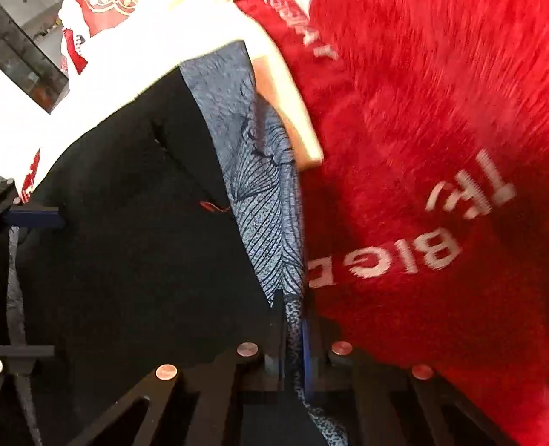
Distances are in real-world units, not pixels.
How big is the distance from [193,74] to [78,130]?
0.622 feet

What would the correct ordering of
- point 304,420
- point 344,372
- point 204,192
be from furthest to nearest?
point 204,192, point 304,420, point 344,372

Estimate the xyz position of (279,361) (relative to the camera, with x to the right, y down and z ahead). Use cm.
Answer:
(0.1, 4.3, 7.4)

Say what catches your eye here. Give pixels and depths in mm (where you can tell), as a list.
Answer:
- dark cabinet (21, 56)
- pants (127, 239): 140 mm
- patterned strip (264, 205): 126 mm

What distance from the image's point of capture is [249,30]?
21.5 centimetres

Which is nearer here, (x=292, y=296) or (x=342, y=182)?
(x=292, y=296)

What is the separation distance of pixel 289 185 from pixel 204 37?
0.770ft

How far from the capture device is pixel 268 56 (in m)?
0.193

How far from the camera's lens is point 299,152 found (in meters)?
0.156

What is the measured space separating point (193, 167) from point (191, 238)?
4.4cm

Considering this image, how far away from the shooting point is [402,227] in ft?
0.451

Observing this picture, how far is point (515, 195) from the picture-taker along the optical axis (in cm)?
9.3

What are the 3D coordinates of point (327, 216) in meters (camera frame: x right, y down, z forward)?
(0.030, -0.004, 0.148)

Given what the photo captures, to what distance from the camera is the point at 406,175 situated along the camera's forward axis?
0.480ft

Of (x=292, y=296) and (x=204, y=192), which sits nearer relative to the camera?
(x=292, y=296)

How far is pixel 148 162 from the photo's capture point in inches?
6.10

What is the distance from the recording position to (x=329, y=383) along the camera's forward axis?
0.214ft

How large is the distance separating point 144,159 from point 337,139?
5.04 inches
